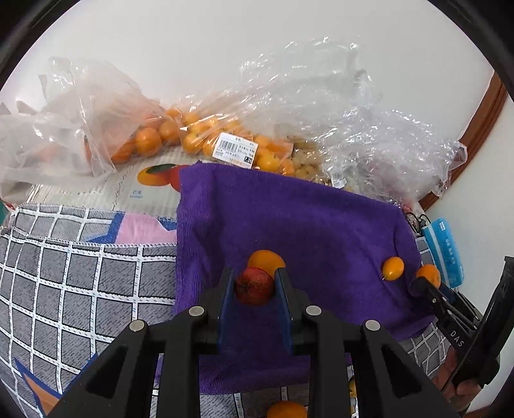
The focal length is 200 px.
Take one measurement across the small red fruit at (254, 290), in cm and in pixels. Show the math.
Actual span ≈ 2.3 cm
Edges: (254, 267), (254, 305)
Span in the image = 305 - 267 = 38 px
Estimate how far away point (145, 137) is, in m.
0.216
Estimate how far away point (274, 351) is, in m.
0.144
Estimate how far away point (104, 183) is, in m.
0.188
